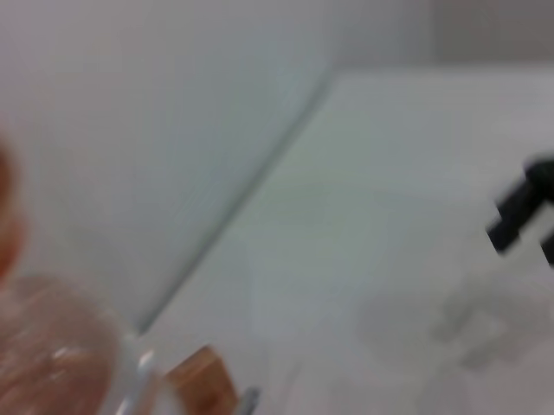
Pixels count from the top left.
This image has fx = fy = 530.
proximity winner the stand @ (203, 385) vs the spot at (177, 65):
The stand @ (203, 385)
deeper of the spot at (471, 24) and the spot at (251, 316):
The spot at (471, 24)
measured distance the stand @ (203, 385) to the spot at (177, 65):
13 inches
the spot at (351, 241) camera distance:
22 inches
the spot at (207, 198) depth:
23 inches
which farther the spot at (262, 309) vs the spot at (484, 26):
The spot at (484, 26)
